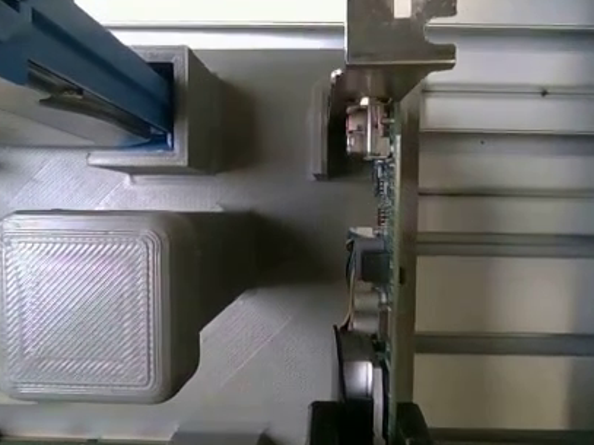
Between the holder located at (248, 209) and the spot at pixel (29, 238), the one that lies farther from the camera is the holder located at (248, 209).
Comparing the spot at pixel (24, 16) and the spot at pixel (533, 361), the smaller distance from the camera belongs to the spot at pixel (24, 16).
In the real scene, the spot at pixel (496, 413) and the holder located at (248, 209) are separated by 12.9 cm, point to point.
The camera depth at the spot at pixel (272, 232) is 22.3 cm.
The depth of the spot at pixel (348, 381) is 14.2 cm.
In camera coordinates, the spot at pixel (308, 231) has a depth of 22.2 cm.
Measured in 3D, the distance from the spot at pixel (348, 381) to the spot at pixel (272, 232) is 9.1 cm.
The depth of the spot at pixel (496, 413) is 22.4 cm.
